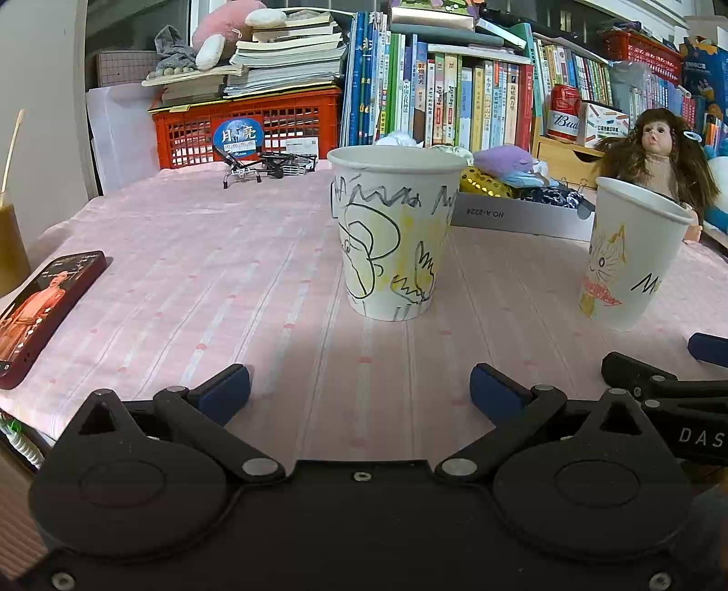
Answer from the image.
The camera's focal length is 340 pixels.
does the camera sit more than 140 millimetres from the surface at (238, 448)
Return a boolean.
false
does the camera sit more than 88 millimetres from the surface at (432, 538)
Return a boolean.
false
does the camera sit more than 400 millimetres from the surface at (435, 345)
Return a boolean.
false
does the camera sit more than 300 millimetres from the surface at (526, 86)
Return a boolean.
true
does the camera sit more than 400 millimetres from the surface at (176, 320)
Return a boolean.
false
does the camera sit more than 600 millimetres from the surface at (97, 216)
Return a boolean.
false
